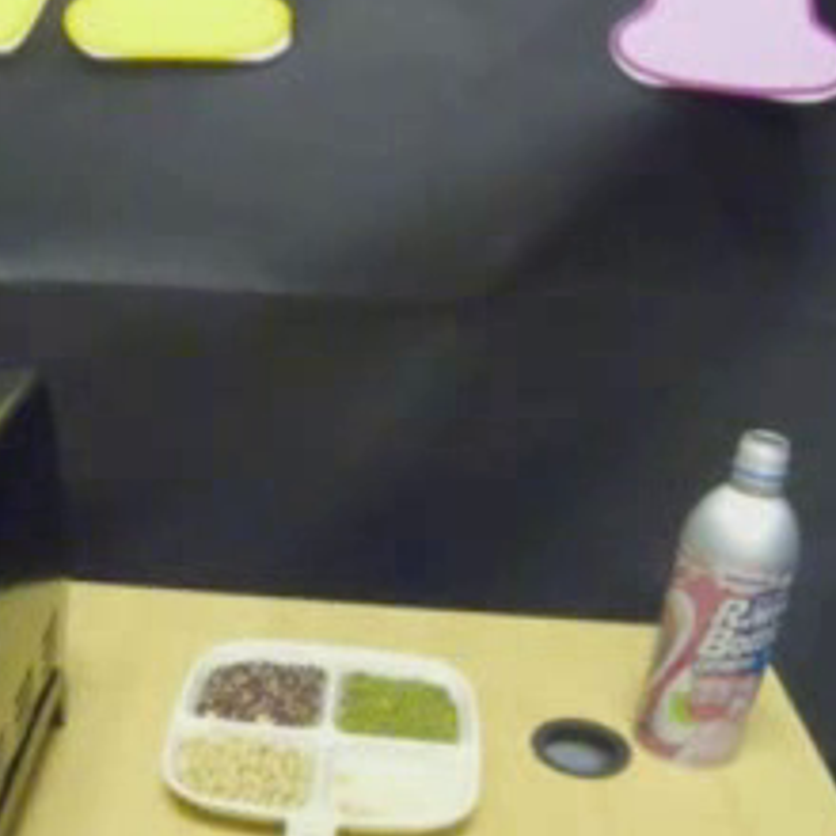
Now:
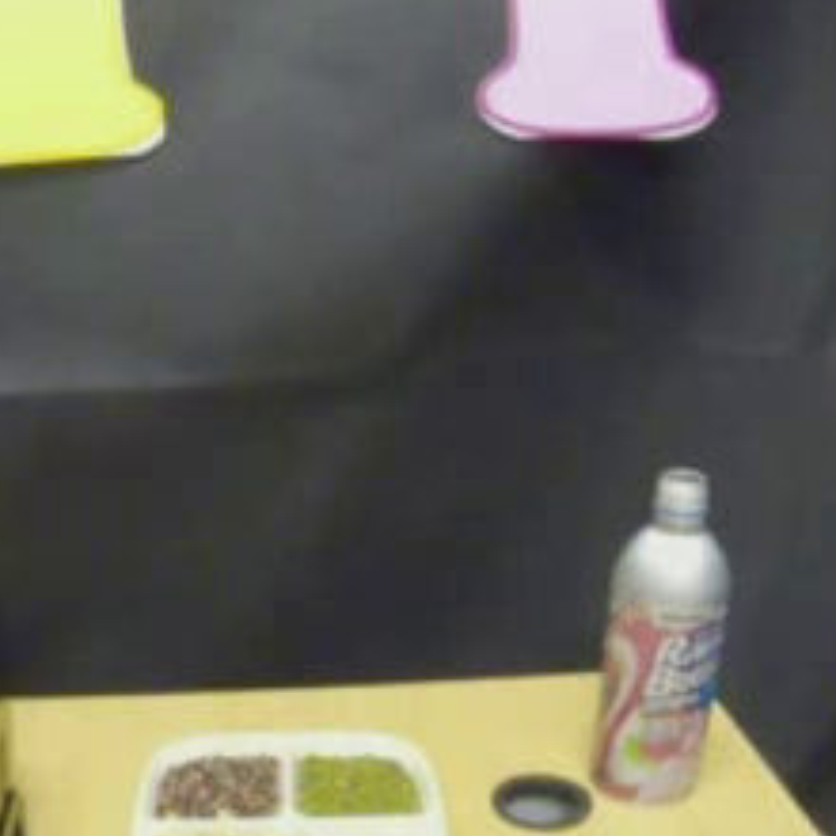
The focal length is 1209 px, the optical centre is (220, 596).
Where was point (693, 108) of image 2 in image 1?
[829, 75]
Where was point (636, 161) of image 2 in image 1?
[765, 120]
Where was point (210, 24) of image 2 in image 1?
out of view
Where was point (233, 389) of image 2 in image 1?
[333, 303]
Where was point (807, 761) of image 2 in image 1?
out of view
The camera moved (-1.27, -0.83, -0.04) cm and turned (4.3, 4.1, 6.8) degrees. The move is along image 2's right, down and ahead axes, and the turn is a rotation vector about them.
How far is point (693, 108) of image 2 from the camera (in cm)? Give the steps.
In image 1: (829, 75)
Lens distortion: too large to triangulate
Estimated depth ≈ 69.9 cm
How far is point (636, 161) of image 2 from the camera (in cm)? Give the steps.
In image 1: (765, 120)
Lens distortion: too large to triangulate
Estimated depth ≈ 71.7 cm
